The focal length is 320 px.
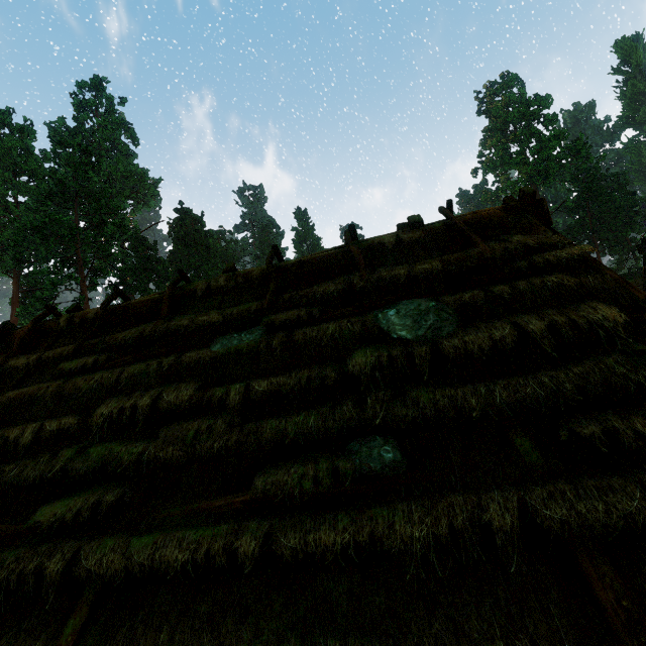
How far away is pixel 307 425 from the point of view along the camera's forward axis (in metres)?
3.59

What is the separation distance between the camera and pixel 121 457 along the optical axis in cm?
388

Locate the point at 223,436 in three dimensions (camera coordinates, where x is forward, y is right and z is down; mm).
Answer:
(3783, -1165, 1330)

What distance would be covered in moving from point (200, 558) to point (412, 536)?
1.81 m

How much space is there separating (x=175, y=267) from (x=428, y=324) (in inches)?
1948

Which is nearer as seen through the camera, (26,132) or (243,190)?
(26,132)

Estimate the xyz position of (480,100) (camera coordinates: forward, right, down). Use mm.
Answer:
(67250, 32889, -46339)

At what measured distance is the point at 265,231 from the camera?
65562 mm

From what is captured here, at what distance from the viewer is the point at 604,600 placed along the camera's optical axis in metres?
1.99

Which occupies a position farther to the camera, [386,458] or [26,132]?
[26,132]

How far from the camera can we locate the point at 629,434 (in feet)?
8.39

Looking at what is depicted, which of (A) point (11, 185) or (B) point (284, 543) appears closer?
(B) point (284, 543)

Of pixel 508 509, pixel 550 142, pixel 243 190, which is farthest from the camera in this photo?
pixel 243 190

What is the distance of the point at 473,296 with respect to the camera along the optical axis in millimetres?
4371

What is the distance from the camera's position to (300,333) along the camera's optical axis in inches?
187

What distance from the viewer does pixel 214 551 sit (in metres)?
2.77

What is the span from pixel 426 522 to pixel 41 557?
3669mm

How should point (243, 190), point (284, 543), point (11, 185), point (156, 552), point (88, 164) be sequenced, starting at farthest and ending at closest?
point (243, 190), point (11, 185), point (88, 164), point (156, 552), point (284, 543)

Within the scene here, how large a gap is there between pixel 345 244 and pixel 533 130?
73.8 m

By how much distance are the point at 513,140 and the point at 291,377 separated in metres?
82.2

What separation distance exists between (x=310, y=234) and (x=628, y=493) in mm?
68190

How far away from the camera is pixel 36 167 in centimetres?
4881

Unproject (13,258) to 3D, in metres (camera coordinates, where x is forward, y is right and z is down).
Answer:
(36.03, -34.51, -7.15)
